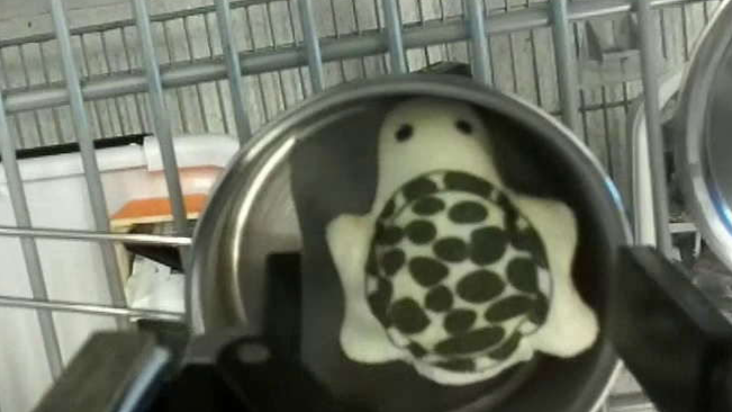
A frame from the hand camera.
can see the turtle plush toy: yes
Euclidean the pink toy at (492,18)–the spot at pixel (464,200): not in this picture
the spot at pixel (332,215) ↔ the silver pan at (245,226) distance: 2.0 cm
